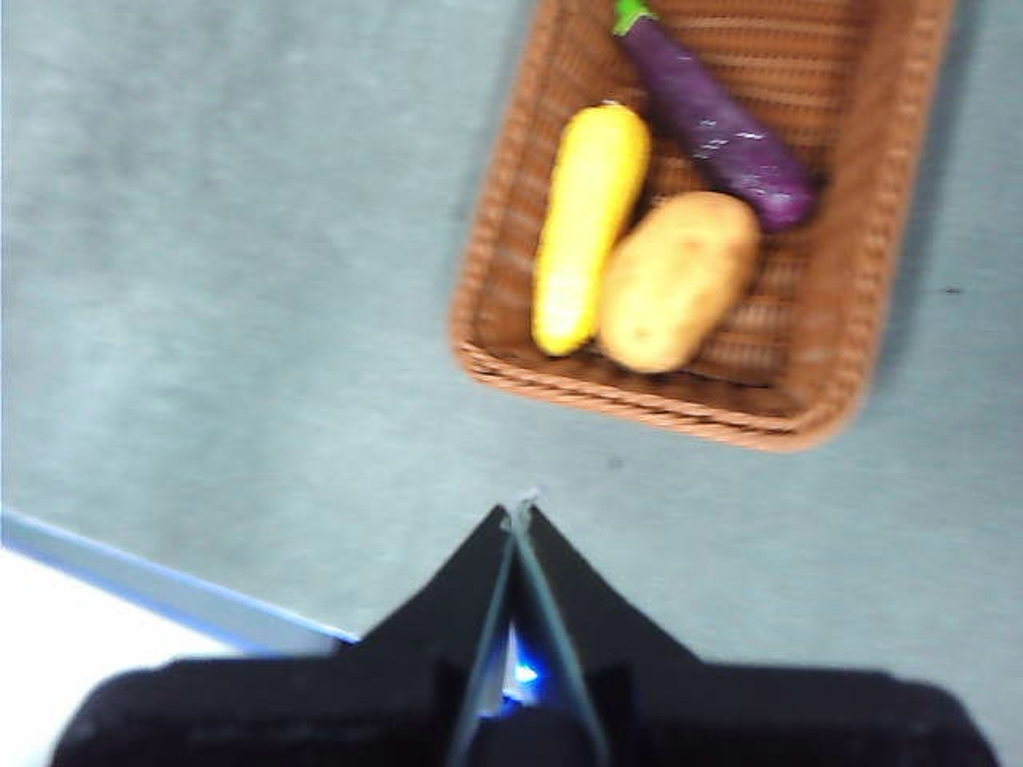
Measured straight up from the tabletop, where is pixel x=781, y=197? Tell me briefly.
It's 0.05 meters up.

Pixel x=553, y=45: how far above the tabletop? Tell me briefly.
Its height is 0.06 meters.

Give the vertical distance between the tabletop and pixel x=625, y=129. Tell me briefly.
Its height is 0.05 meters.

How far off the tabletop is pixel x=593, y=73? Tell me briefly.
Its height is 0.02 meters.

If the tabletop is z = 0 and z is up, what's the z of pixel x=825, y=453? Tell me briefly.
Its height is 0.00 meters.

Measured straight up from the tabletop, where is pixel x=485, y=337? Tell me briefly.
It's 0.05 meters up.

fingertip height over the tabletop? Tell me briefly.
The drop is 0.25 meters.

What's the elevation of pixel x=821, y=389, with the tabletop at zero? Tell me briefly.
It's 0.06 meters up.

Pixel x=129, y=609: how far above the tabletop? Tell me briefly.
It's 0.00 meters up.

